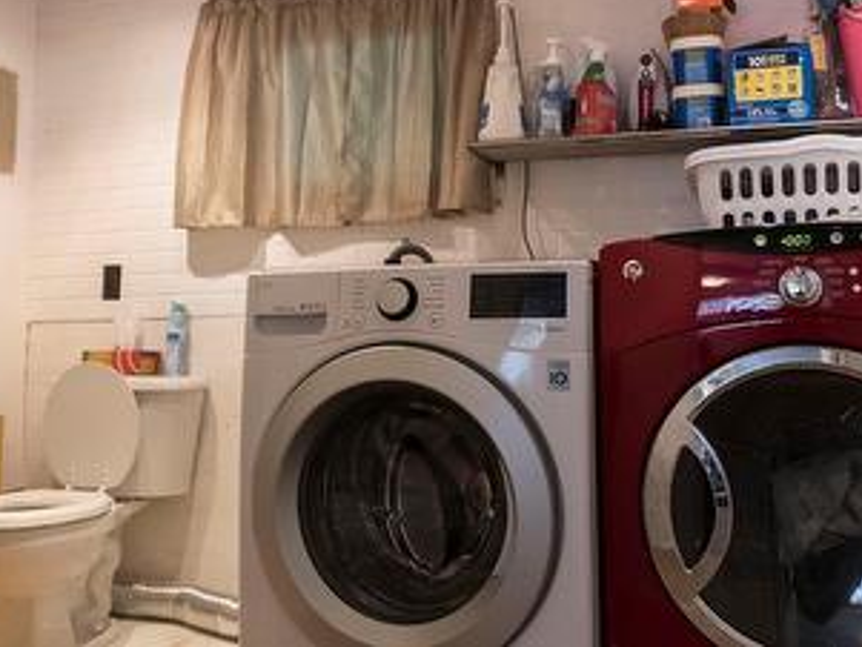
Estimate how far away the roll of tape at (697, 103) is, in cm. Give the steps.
Opposite edges: (670, 105), (724, 105)
True span ≈ 14.3 cm
Span in pixels = 724 - 670 = 54 px
Focal length ≈ 940 px
Distance = focal length × true span / span in pixels = 940 × 14.3 / 54 = 248.9 cm
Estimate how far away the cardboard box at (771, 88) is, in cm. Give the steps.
Opposite edges: (726, 83), (816, 83)
True span ≈ 22.7 cm
Span in pixels = 816 - 726 = 90 px
Distance = focal length × true span / span in pixels = 940 × 22.7 / 90 = 237.1 cm
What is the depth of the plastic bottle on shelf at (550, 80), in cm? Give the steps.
Opposite edges: (552, 37), (552, 136)
True span ≈ 28.2 cm
Span in pixels = 136 - 37 = 99 px
Distance = focal length × true span / span in pixels = 940 × 28.2 / 99 = 267.8 cm
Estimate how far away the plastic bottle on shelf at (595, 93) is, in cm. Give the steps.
Opposite edges: (593, 40), (593, 135)
True span ≈ 26.6 cm
Span in pixels = 135 - 40 = 95 px
Distance = focal length × true span / span in pixels = 940 × 26.6 / 95 = 263.2 cm
